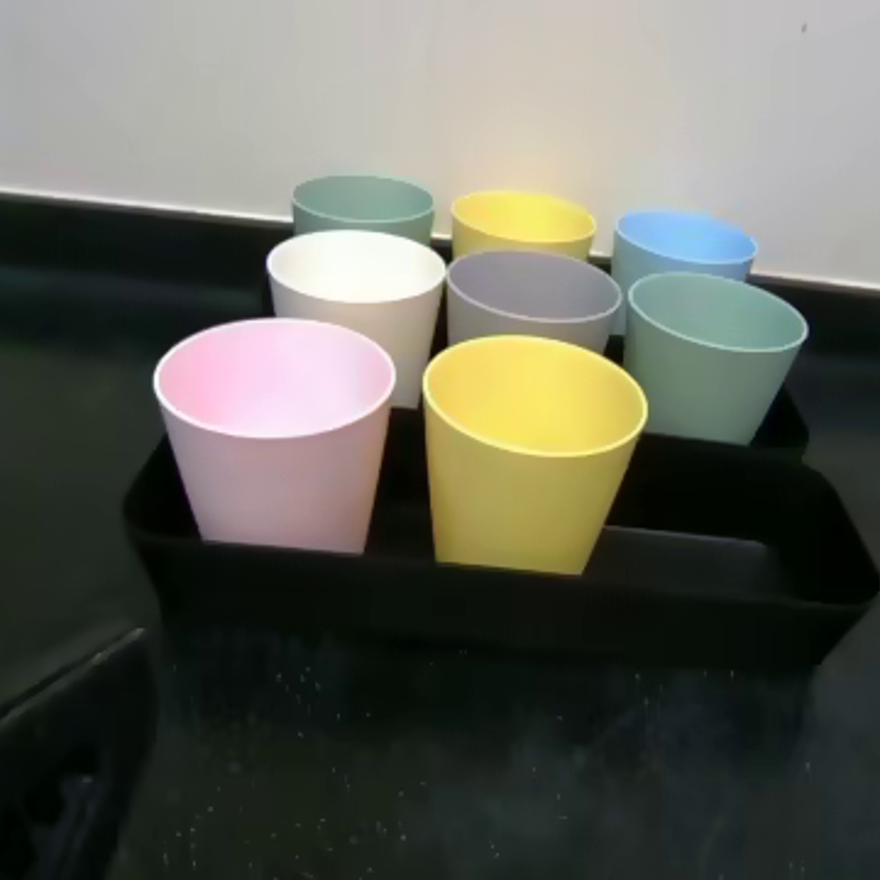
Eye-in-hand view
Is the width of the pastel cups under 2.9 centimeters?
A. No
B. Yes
A
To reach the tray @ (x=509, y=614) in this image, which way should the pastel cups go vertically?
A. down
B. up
A
